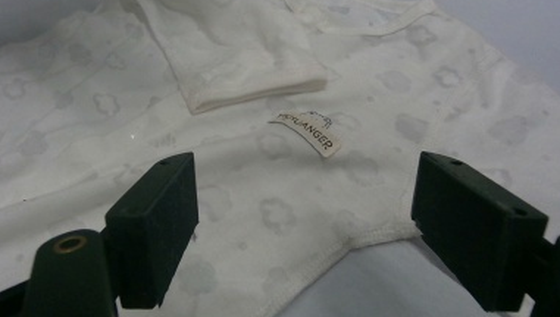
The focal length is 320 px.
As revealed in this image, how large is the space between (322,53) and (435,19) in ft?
0.248

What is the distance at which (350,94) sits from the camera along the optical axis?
7.07 inches

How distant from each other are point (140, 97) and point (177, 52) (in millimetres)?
42

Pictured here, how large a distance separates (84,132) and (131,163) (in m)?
0.037

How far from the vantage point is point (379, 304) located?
124mm

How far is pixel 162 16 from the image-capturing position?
0.740 feet

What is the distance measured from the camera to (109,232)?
0.222 ft

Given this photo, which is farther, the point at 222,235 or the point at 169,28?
the point at 169,28

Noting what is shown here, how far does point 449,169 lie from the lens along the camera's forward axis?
3.16 inches

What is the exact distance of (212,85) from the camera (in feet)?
0.598

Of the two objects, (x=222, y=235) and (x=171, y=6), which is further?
(x=171, y=6)

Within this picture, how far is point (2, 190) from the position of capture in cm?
15.4

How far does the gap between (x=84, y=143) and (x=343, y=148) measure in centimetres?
13.4

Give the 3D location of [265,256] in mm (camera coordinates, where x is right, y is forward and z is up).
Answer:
(-6, 135, -41)

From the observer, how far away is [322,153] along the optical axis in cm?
15.4

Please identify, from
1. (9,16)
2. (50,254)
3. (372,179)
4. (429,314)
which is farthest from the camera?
(9,16)

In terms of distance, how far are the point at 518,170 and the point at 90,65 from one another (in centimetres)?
24.9

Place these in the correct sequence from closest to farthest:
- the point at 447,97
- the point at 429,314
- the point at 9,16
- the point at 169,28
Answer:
the point at 429,314
the point at 447,97
the point at 169,28
the point at 9,16

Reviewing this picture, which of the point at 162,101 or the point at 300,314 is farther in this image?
the point at 162,101

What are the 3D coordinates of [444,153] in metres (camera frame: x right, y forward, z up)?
(0.080, 0.157, 0.003)

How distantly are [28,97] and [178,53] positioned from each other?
94 millimetres

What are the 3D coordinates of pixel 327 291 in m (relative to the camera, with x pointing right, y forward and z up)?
(0.019, 0.128, -0.053)

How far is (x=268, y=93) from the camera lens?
179 mm
